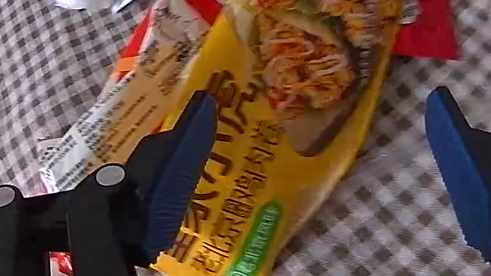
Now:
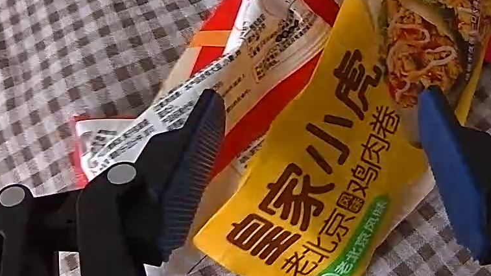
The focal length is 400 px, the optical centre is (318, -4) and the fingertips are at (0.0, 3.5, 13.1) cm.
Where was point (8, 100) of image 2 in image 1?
out of view
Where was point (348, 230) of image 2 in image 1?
[241, 233]
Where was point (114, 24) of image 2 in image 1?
[71, 58]
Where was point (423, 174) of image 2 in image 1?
[324, 180]
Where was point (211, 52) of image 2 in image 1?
[124, 77]
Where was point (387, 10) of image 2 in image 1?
[259, 28]
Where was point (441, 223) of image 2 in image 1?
[356, 223]
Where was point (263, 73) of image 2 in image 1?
[167, 90]
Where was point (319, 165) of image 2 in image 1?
[201, 175]
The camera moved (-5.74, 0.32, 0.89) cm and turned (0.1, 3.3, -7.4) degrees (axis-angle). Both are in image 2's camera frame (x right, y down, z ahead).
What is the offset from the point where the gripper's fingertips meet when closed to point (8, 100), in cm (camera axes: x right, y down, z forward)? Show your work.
Match in image 1: out of view, so can't triangulate
Estimated depth ≈ 15.0 cm
Right of the camera ≈ -15.5 cm
Down from the camera ≈ 5.2 cm
Offset = (right, down, depth) - fingertips = (-15.5, 5.2, 15.0) - (0.0, 3.5, 13.1) = (-15.5, 1.7, 1.9) cm
Between the fingers? no
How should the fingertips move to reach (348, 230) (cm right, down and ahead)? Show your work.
Match in image 1: (241, 233)
Lens distortion: too large to triangulate
Estimated depth ≈ 12.0 cm
Right of the camera ≈ 1.0 cm
Down from the camera ≈ 8.0 cm
Offset = (right, down, depth) - fingertips = (1.0, 8.0, 12.0) - (0.0, 3.5, 13.1) = (1.0, 4.5, -1.1) cm
Between the fingers? no
